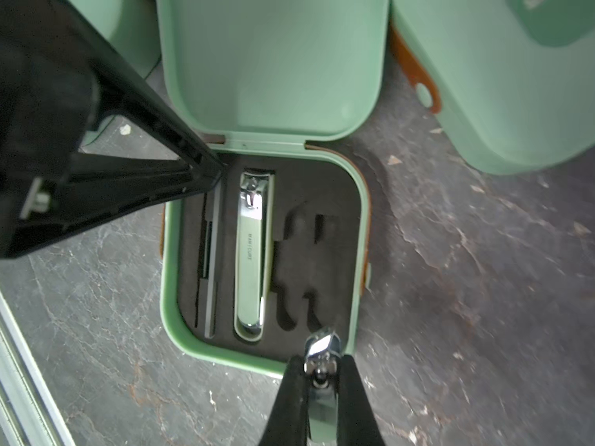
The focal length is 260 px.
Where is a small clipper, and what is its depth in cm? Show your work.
Location: (257, 182)
Edge pixels: (250, 341), (257, 170)
Size in pixels = √((257 - 250)² + (341 - 170)²) = 171 px
True size ≈ 8.8 cm
Depth = focal length × true size / size in pixels = 260 × 8.8 / 171 = 13.4 cm
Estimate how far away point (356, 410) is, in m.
0.07
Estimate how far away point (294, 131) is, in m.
0.14
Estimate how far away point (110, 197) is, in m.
0.10
